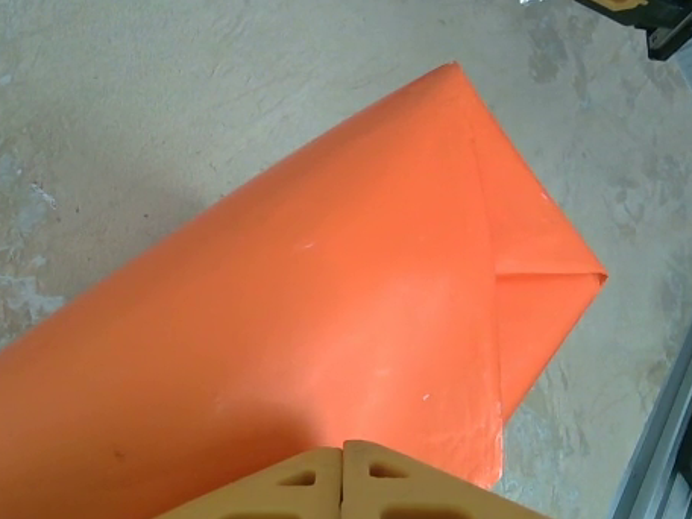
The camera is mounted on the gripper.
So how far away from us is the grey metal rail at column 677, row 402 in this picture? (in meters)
Roughly 0.442 metres from the viewpoint.

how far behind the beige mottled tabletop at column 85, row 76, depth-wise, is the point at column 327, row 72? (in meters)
Close to 0.075 metres.

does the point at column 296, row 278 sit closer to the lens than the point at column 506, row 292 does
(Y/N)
Y

